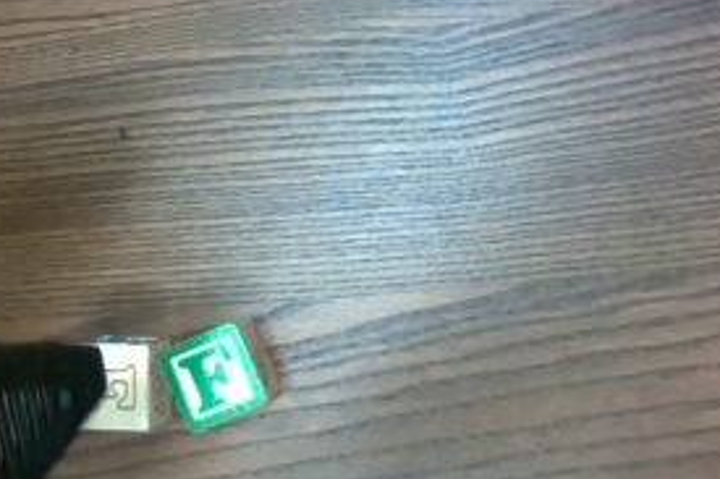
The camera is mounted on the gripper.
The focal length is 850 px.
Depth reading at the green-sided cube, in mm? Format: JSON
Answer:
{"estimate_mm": 286}
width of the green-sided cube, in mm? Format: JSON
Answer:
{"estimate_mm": 30}
